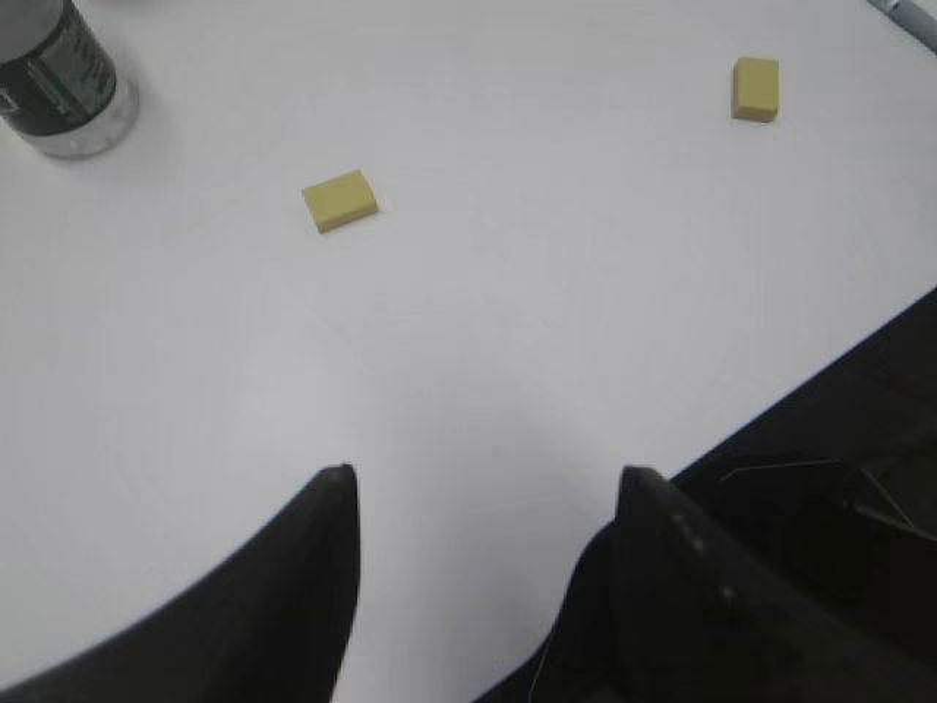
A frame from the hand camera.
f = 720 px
side offset from the jaws to the yellow eraser at (340, 201) (centimeters; positive means right): -6.7
hand-cam up/down offset from the gripper's centerline to the bottle (centimeters; use signs: + is up): +5.0
the bottle left or right of hand: left
